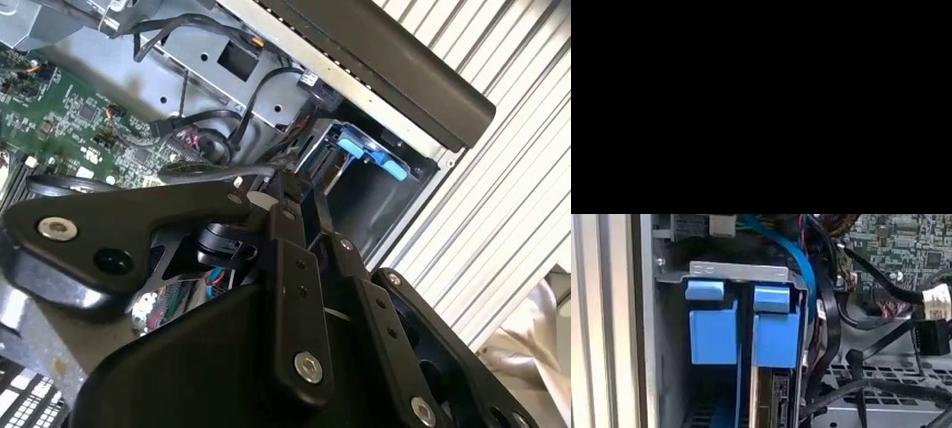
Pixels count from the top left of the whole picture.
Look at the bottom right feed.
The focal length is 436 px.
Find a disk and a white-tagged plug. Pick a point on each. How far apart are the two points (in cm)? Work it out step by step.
Disk: pixel (771, 409), depth ≈ 22.2 cm
White-tagged plug: pixel (935, 304), depth ≈ 21.5 cm
Offset in the image plane ≈ 9.7 cm
Depth offset = 22.2 − 21.5 = 0.7 cm
Straight-line distance = √(offset in the image plane² + depth offset²) = √(9.7² + 0.7²) = 9.7 cm
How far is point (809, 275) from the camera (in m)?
0.24
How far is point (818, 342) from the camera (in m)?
0.28
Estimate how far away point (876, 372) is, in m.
0.35
